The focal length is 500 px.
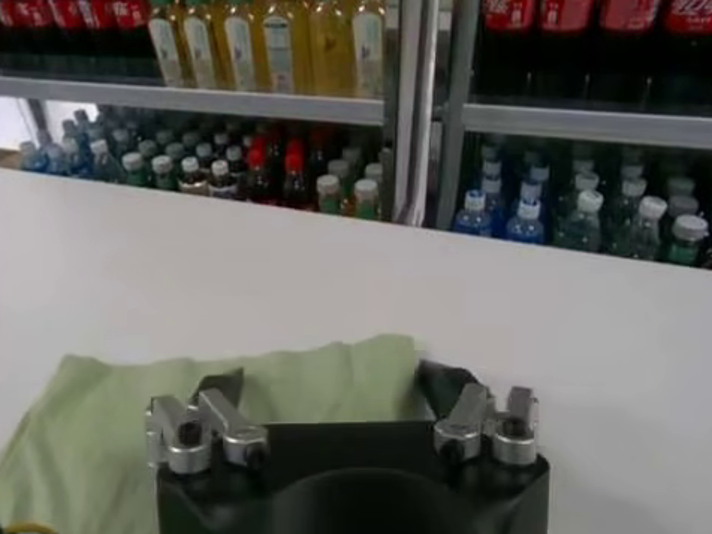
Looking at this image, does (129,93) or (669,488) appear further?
(129,93)

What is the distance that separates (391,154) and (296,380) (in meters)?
0.533

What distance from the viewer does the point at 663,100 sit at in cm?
66.2

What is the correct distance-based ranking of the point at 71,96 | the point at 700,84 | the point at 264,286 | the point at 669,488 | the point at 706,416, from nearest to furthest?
the point at 669,488 < the point at 706,416 < the point at 264,286 < the point at 700,84 < the point at 71,96

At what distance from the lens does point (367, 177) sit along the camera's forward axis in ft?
2.910

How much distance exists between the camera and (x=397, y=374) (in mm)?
220

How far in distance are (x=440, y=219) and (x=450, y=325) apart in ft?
1.968

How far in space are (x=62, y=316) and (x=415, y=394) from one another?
19.3cm

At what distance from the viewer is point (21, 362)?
23.2cm

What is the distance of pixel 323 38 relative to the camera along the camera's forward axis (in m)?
0.746

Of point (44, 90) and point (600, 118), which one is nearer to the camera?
point (600, 118)

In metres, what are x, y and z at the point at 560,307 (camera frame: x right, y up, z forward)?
(0.103, -0.020, 0.257)

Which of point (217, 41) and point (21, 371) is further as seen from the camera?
point (217, 41)

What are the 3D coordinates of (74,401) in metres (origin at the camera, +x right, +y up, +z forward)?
(-0.125, -0.060, 0.211)

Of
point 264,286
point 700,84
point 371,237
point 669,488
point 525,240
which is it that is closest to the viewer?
point 669,488

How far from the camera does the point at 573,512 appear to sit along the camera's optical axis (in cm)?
17.3

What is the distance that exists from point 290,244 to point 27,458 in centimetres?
17.5

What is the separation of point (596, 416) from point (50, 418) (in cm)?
22.8

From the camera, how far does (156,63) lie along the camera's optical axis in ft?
2.815

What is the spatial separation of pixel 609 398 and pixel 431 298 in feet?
0.303

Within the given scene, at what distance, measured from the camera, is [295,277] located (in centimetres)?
28.1

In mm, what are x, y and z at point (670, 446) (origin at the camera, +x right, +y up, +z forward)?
(119, -68, 193)

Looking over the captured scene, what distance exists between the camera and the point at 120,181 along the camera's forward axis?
1.021 metres
